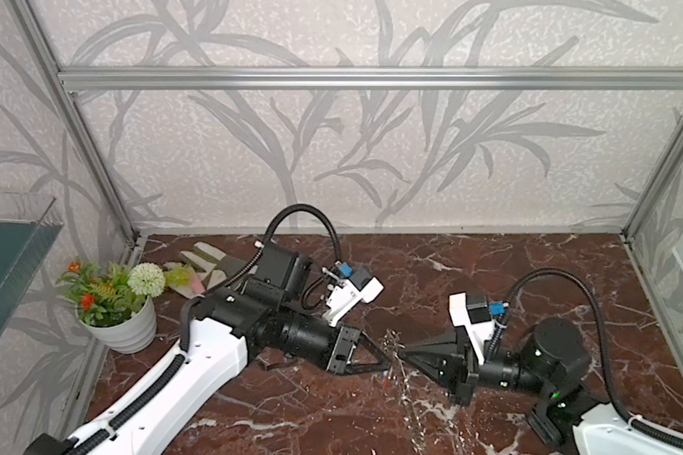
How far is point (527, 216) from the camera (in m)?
1.275
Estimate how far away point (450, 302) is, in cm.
65.5
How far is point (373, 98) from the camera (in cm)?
102.9
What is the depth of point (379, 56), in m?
0.966
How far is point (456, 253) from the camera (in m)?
1.206
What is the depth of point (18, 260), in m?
0.694
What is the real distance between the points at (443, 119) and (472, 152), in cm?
11.3
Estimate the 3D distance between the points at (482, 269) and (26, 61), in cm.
95.8
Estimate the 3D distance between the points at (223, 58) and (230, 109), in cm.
10.2
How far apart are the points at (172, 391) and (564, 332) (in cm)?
44.3
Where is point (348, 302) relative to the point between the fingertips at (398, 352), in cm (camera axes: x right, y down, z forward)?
-6.7, -6.8, -1.0
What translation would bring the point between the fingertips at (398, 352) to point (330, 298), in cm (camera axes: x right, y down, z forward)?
-9.1, -7.3, -1.0
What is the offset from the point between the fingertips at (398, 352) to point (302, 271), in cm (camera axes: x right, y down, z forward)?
-12.5, -10.8, -4.8
